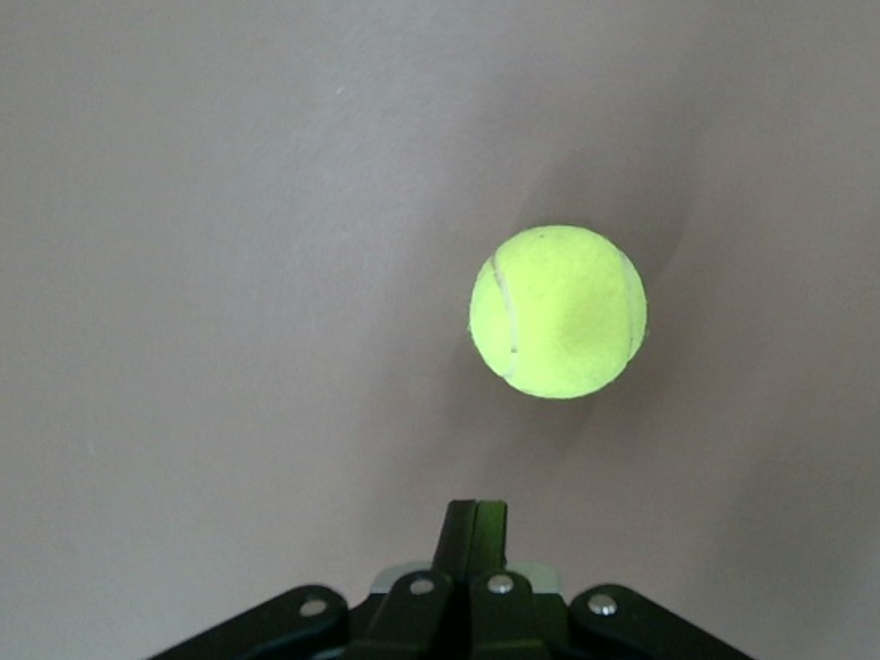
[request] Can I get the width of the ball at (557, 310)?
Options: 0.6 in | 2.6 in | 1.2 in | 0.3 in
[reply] 2.6 in
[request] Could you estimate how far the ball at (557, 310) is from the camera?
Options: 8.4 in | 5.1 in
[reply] 8.4 in
